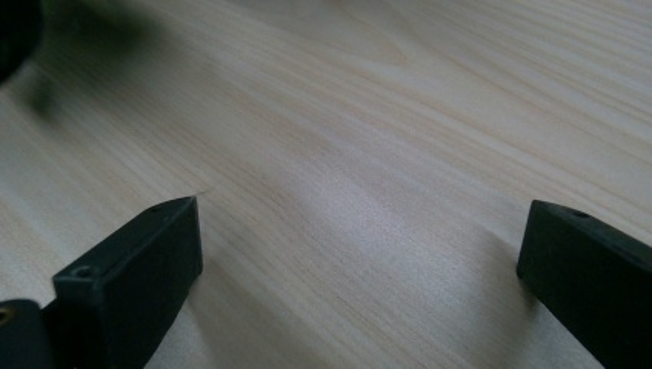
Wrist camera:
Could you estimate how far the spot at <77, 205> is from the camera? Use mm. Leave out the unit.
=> 107
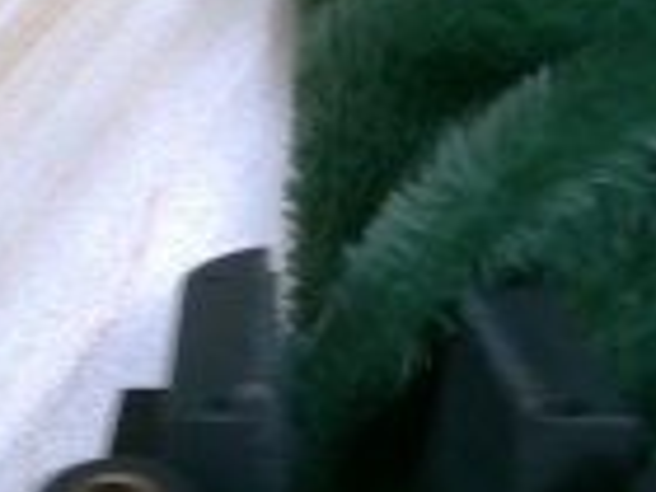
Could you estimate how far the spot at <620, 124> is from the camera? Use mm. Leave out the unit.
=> 79
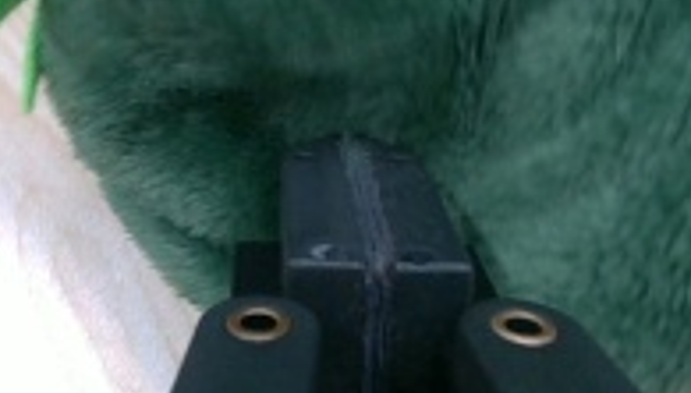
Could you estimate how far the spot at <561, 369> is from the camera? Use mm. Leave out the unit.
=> 65
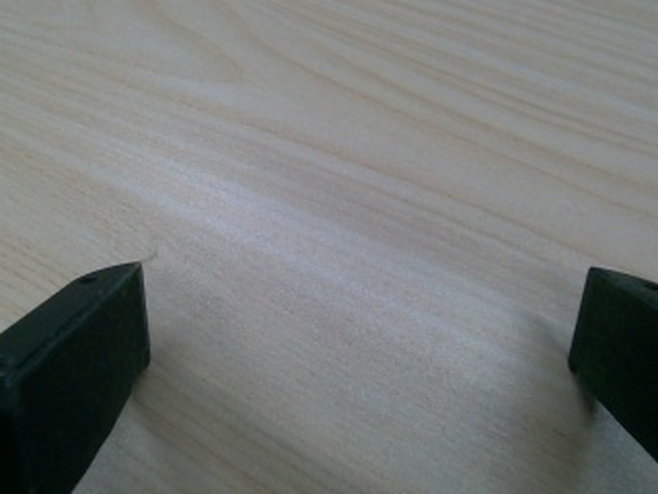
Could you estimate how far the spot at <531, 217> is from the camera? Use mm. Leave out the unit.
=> 116
